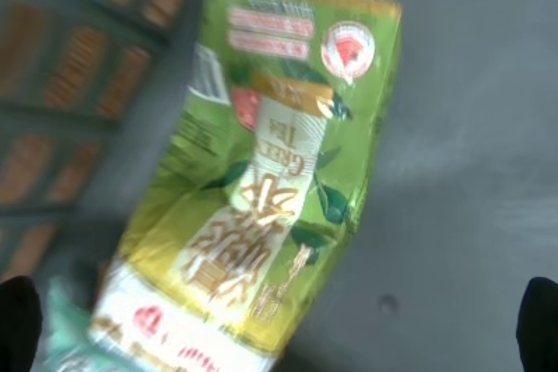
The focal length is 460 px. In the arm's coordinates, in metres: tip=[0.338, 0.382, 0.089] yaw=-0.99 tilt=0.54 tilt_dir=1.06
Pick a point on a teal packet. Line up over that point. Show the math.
Teal packet: pixel (81, 371)
Spot straight below the gripper: (300, 265)
Error right in the image: about -0.080 m
Error up in the image: about -0.045 m
Image right, in the arm's axes = (cos(yaw), sin(yaw)) = (cos(-0.99), sin(-0.99)) = (0.549, -0.836)
Image up, in the arm's axes = (-sin(yaw), cos(yaw)) = (0.836, 0.549)
Move = error right * image right + error up * image up = -0.080 * (0.549, -0.836) + (-0.045) * (0.836, 0.549) = (-0.082, 0.042) m
Goal = tip + move = (0.338, 0.382) + (-0.082, 0.042) = (0.256, 0.424) m
Distance to move = sqrt((-0.082)^2 + 0.042^2) = 0.092 m
Already lined up (within 0.02 m)? 0.092 >= 0.02, so no
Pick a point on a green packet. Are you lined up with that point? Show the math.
Green packet: pixel (246, 218)
Spot straight below the gripper: (300, 265)
Error right in the image: about -0.018 m
Error up in the image: about 0.012 m
Image right, in the arm's axes = (cos(yaw), sin(yaw)) = (cos(-0.99), sin(-0.99)) = (0.549, -0.836)
Image up, in the arm's axes = (-sin(yaw), cos(yaw)) = (0.836, 0.549)
Move = error right * image right + error up * image up = -0.018 * (0.549, -0.836) + 0.012 * (0.836, 0.549) = (0.000, 0.022) m
Goal = tip + move = (0.338, 0.382) + (0.000, 0.022) = (0.338, 0.404) m
Distance to move = sqrt(0.000^2 + 0.022^2) = 0.022 m
Lined up (within 0.02 m)? 0.022 >= 0.02, so no
